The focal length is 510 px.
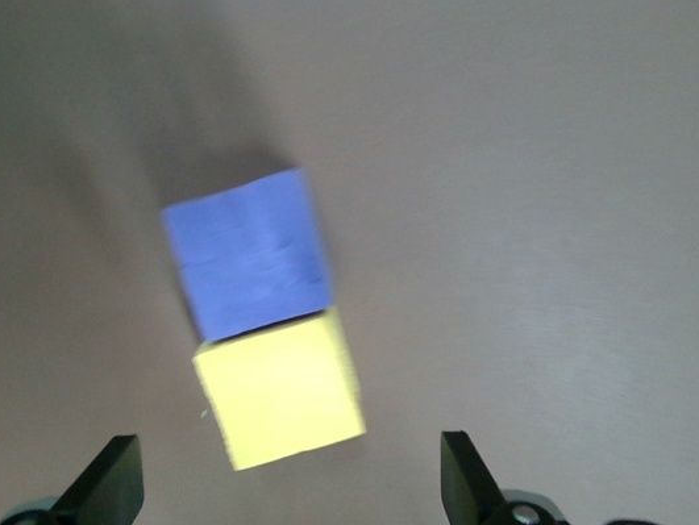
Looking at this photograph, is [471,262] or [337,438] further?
[471,262]

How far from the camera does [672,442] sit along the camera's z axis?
29.7 cm

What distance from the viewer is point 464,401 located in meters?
0.293

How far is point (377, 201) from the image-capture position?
0.892ft

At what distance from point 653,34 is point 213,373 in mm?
268

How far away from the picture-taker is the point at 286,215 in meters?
0.216

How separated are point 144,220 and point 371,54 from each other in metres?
0.150

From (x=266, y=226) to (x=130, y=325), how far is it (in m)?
0.124

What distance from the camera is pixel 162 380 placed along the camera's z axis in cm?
29.1

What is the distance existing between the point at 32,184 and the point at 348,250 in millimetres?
178

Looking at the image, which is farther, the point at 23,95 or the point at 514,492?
the point at 514,492

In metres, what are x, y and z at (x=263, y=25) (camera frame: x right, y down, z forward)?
(-0.044, -0.121, 0.255)

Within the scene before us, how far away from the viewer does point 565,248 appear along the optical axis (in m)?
0.276

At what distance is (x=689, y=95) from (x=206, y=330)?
0.263 metres

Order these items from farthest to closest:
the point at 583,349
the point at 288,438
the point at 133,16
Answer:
the point at 583,349 → the point at 133,16 → the point at 288,438

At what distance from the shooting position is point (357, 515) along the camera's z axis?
0.308 metres

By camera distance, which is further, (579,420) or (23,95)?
(579,420)

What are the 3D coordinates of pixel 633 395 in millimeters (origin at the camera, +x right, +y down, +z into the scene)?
(158, 74, 291)

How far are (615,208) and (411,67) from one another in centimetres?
13.0

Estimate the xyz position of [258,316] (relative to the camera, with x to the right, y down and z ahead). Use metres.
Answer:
(-0.040, 0.024, 0.222)

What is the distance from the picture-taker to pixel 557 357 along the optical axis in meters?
0.288

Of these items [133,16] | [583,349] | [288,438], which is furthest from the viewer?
[583,349]

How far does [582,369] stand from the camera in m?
0.289
